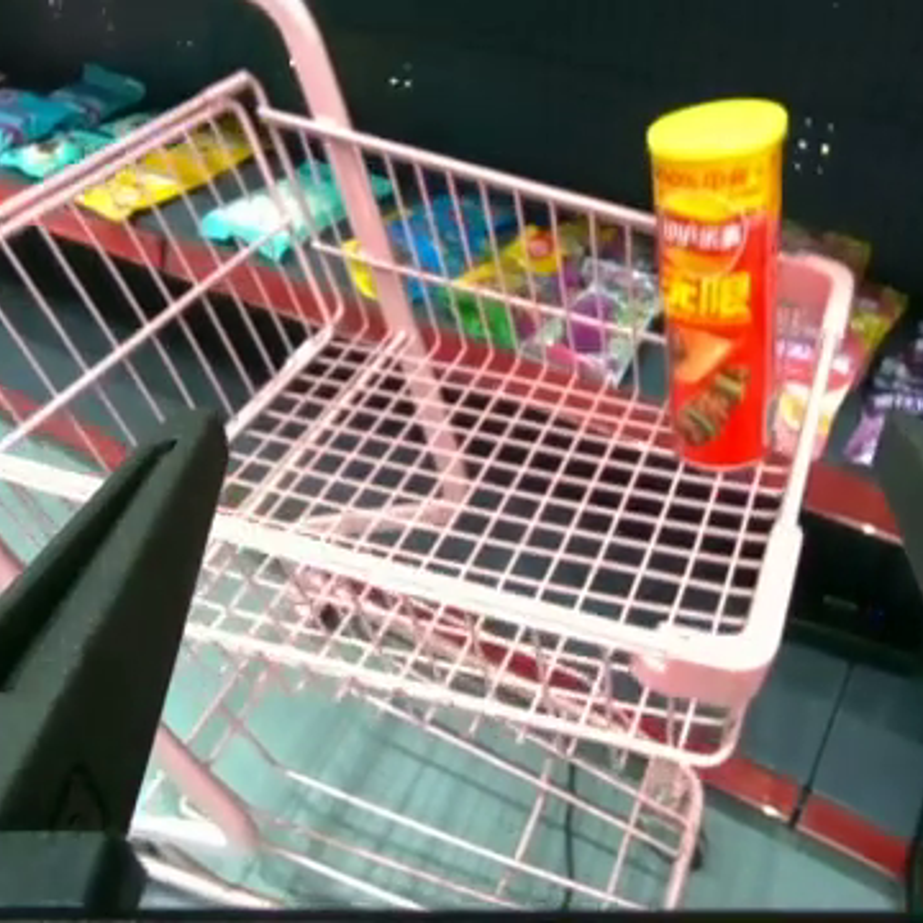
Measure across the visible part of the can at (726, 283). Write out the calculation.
Actual size ≈ 6.1 cm
Edges: (660, 283), (773, 283)
Apparent size = 773 - 660 = 113 px
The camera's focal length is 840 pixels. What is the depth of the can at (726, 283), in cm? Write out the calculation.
Depth = focal length * actual size / apparent size = 840 * 6.1 / 113 = 45.3 cm
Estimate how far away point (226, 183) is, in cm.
106.0
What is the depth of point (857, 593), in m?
1.021
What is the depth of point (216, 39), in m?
1.107
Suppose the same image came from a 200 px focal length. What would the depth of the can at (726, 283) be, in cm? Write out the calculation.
Depth = focal length * actual size / apparent size = 200 * 6.1 / 113 = 10.8 cm
